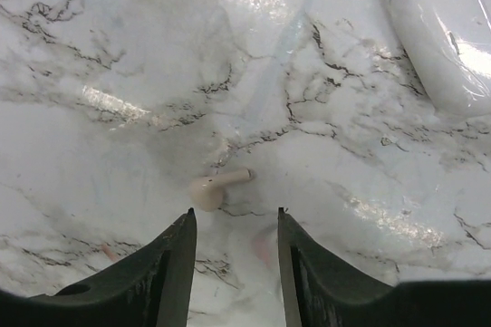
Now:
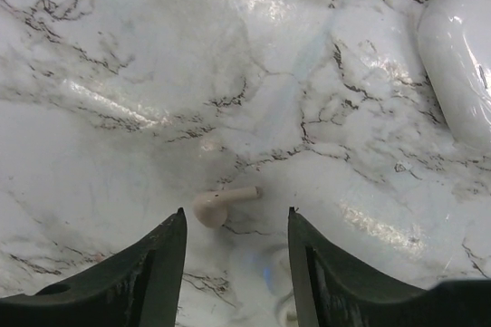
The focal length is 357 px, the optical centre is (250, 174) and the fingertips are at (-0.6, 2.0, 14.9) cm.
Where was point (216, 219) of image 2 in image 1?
[212, 203]
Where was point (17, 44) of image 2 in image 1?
[16, 48]
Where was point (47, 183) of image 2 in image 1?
[52, 178]
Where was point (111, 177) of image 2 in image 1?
[111, 168]
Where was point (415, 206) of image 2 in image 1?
[404, 178]
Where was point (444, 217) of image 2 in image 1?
[434, 188]
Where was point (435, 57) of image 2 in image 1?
[408, 28]
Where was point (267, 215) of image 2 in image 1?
[261, 196]
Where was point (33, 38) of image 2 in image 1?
[30, 41]
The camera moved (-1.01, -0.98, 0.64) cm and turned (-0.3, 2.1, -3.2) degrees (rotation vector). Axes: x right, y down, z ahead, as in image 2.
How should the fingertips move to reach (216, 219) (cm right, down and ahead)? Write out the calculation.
Match in image 1: (212, 203)
Lens distortion: small
Corrected for the turn = (212, 203) rotated by (0.3, -2.1, 3.2) degrees = (197, 199)
Parallax in y = 199 − 219 = -20 px
Pixels from centre = 199 − 174 = 25 px
Depth = (focal length × move down − pixels from centre × move ahead) / parallax = (357 × (-0.98) − 25 × 0.64) / (-20) = (-349.86 − 16) / (-20) = -365.86 / (-20) = 18.3 cm
Right of the camera = (x − centre x) × depth / focal length = (216 − 250) × 18.3 / 357 = -1.7 cm
Down from the camera = (y − centre y) × depth / focal length = (219 − 174) × 18.3 / 357 = 2.3 cm
From the fingertips = (right, down, depth) − fingertips = (-1.7, 2.3, 18.3) − (-0.6, 2.0, 14.9) = (-1.1, 0.3, 3.4) cm
Between the fingers? no
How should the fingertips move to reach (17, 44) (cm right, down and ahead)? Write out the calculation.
Match in image 1: (16, 48)
Lens distortion: small
Corrected for the turn = (16, 48) rotated by (0.3, -2.1, 3.2) degrees = (4, 29)
Parallax in y = 29 − 44 = -15 px
Pixels from centre = 29 − 174 = -145 px
Depth = (focal length × move down − pixels from centre × move ahead) / parallax = (357 × (-0.98) − (-145) × 0.64) / (-15) = (-349.86 − (-92.8)) / (-15) = -257.06 / (-15) = 17.1 cm
Right of the camera ≈ -11.3 cm
Down from the camera ≈ -6.3 cm
From the fingertips = (right, down, depth) − fingertips = (-11.3, -6.3, 17.1) − (-0.6, 2.0, 14.9) = (-10.7, -8.3, 2.2) cm
Between the fingers? no
